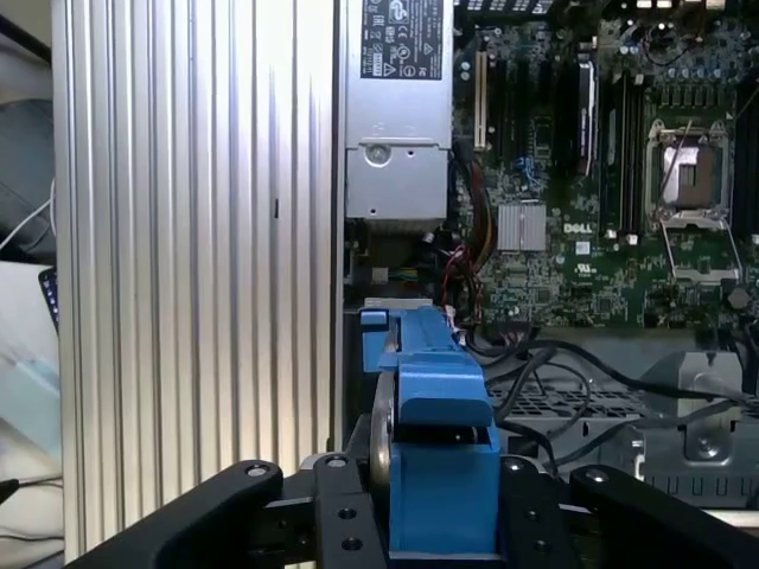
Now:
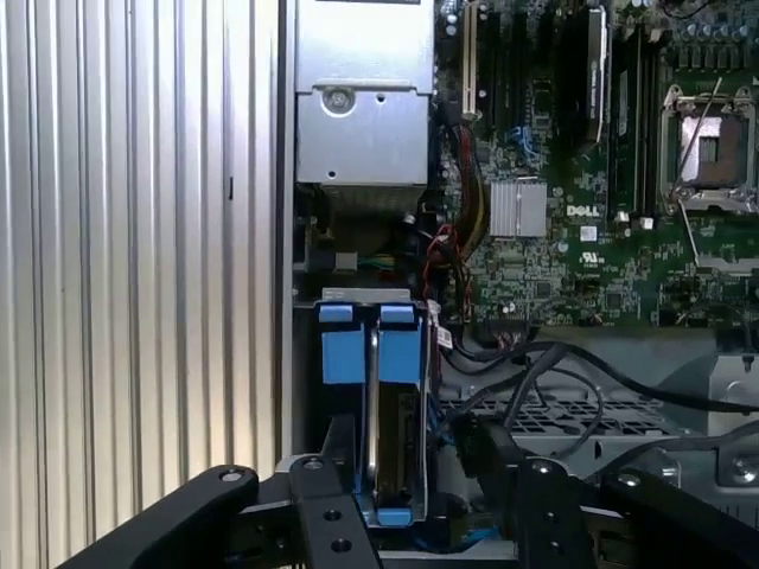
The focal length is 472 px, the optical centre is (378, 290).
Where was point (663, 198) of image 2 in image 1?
[648, 217]
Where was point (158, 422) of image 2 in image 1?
[215, 407]
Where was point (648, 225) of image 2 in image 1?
[633, 241]
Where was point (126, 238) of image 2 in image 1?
[189, 252]
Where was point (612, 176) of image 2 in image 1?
[603, 198]
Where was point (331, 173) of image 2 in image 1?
[372, 210]
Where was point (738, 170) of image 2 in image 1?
[713, 192]
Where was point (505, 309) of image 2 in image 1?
[511, 313]
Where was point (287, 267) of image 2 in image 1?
[339, 283]
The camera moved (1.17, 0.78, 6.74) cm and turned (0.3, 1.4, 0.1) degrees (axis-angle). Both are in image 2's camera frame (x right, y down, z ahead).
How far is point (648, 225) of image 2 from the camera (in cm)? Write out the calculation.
Match in image 1: (633, 241)
Lens distortion: small
With the camera's turn undone = (633, 241) rotated by (-0.3, -1.4, -0.1) degrees = (618, 244)
Parallax in x = 618 - 648 = -30 px
Pixels from centre = 618 - 378 = 240 px
Depth = (focal length * move right - pixels from centre * move ahead) / parallax = (472 * 1.17 - 240 * 6.74) / (-30) = (552.24 - 1617.6) / (-30) = -1065.36 / (-30) = 35.5 cm
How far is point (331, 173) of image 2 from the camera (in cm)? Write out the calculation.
Match in image 1: (372, 210)
Lens distortion: small
With the camera's turn undone = (372, 210) rotated by (-0.3, -1.4, -0.1) degrees = (360, 213)
Parallax in y = 213 - 173 = 40 px
Pixels from centre = 213 - 290 = -77 px
Depth = (focal length * move down - pixels from centre * move ahead) / parallax = (472 * 0.78 - (-77) * 6.74) / 40 = (368.16 - (-518.98)) / 40 = 887.14 / 40 = 22.2 cm
